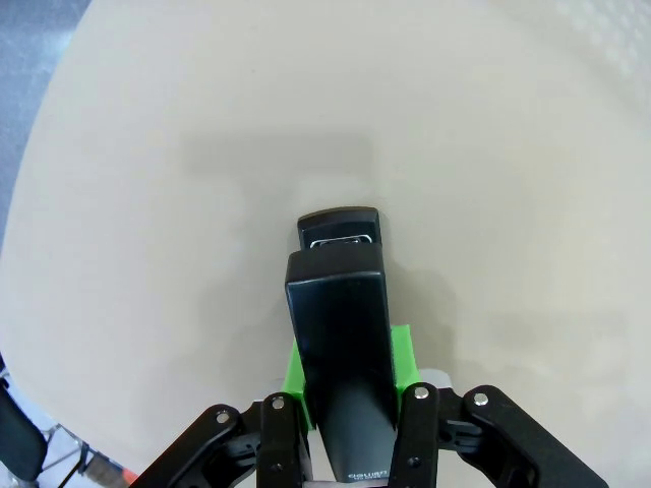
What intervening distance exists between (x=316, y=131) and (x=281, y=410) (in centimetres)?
10.5

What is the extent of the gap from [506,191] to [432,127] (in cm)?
4.3

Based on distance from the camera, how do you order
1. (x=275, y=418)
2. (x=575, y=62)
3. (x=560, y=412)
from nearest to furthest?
1. (x=275, y=418)
2. (x=575, y=62)
3. (x=560, y=412)

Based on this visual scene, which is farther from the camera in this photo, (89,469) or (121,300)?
(89,469)

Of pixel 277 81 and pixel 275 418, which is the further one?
pixel 277 81

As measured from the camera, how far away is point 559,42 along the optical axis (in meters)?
0.133

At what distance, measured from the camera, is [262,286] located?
158mm

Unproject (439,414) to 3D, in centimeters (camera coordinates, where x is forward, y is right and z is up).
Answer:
(9.7, 3.3, -4.8)

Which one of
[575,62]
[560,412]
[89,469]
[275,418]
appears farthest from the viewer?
[89,469]

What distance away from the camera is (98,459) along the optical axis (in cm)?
111.3

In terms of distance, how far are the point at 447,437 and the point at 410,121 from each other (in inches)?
4.67

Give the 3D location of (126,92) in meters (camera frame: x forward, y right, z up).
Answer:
(0.140, -0.091, 0.072)

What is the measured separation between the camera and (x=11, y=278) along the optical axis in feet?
0.523

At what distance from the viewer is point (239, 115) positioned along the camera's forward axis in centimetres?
14.3

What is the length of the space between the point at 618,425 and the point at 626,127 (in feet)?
0.655

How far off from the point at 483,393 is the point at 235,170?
0.408 feet

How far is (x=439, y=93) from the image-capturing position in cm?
14.0

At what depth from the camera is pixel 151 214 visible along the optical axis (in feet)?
0.498

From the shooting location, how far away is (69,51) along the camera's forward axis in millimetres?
133

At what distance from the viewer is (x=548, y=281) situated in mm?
157

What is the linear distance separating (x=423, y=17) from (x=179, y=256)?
15.0 centimetres

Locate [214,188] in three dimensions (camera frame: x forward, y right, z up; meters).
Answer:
(0.149, -0.048, 0.026)

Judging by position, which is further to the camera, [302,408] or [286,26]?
[286,26]
